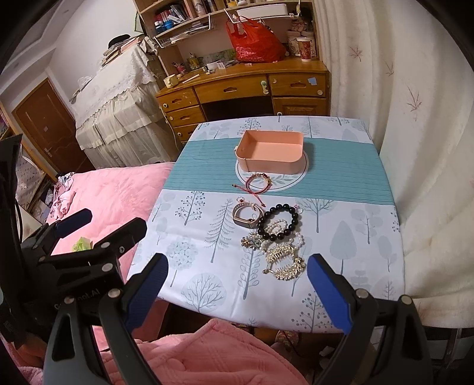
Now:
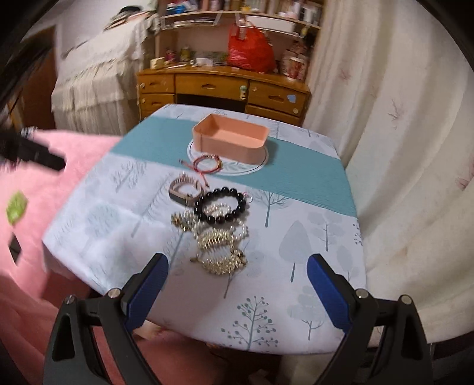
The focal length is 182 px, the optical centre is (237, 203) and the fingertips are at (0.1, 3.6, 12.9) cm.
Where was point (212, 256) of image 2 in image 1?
[279, 265]
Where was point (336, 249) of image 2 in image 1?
[377, 240]
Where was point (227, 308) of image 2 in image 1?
[294, 303]
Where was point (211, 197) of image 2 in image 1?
[269, 215]
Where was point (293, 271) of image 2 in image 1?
[342, 266]
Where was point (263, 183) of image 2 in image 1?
[309, 191]
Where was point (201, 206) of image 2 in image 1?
[263, 226]
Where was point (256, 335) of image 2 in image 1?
[317, 320]
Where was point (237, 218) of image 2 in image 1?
[293, 230]
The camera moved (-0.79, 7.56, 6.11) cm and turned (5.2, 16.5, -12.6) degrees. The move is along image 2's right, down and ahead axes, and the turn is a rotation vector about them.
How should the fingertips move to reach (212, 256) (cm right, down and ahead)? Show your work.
In image 1: (279, 265)
Lens distortion: too large to triangulate
Depth ≈ 26.5 cm
Right of the camera ≈ -3.8 cm
Down from the camera ≈ 7.9 cm
Offset = (right, down, depth) − fingertips = (-3.8, 7.9, 26.5) − (0.1, 3.6, 12.9) = (-3.9, 4.3, 13.6) cm
Is that point where the fingertips would close? no
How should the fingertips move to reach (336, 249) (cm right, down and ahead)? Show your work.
In image 1: (377, 240)
Lens distortion: too large to triangulate
Depth ≈ 29.3 cm
Right of the camera ≈ 18.3 cm
Down from the camera ≈ 8.5 cm
Offset = (right, down, depth) − fingertips = (18.3, 8.5, 29.3) − (0.1, 3.6, 12.9) = (18.2, 4.9, 16.4) cm
Is that point where the fingertips would close? no
